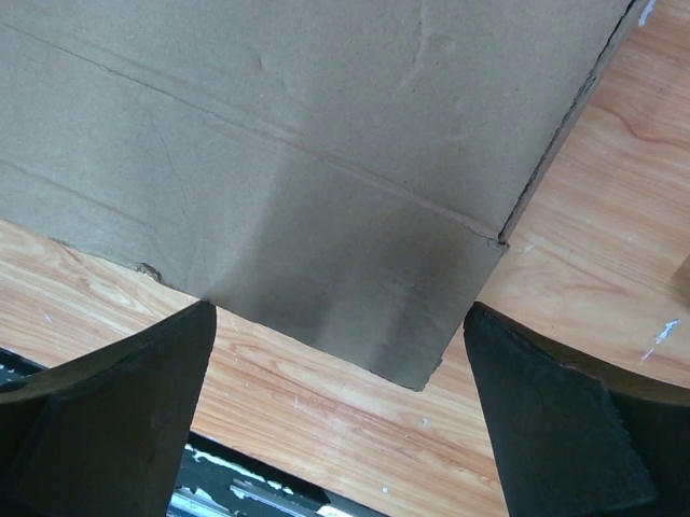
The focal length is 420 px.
Question: What distance is there between the point at column 224, row 400 and the point at column 375, row 45, in meters?
Answer: 0.214 m

Question: What distance is there between the point at column 330, row 261 and the point at column 385, row 360, in meters?
Answer: 0.038 m

Question: What distance is there between the point at column 453, row 311 and the point at column 149, row 316, in meters?
Answer: 0.181 m

Question: Where along the depth axis is the point at column 330, row 261, counting from the camera, in meters?
Answer: Maybe 0.129 m.

Question: What's the distance from my viewpoint to the point at column 375, row 45, in meters?
Answer: Maybe 0.108 m.

Question: Could you check if the point at column 385, row 360 is closer to the camera than 0.32 m? Reply YES or NO.
Answer: YES

Question: How far does the point at column 149, row 316 lie from the point of view of this shot, in meters?
Answer: Close to 0.237 m.

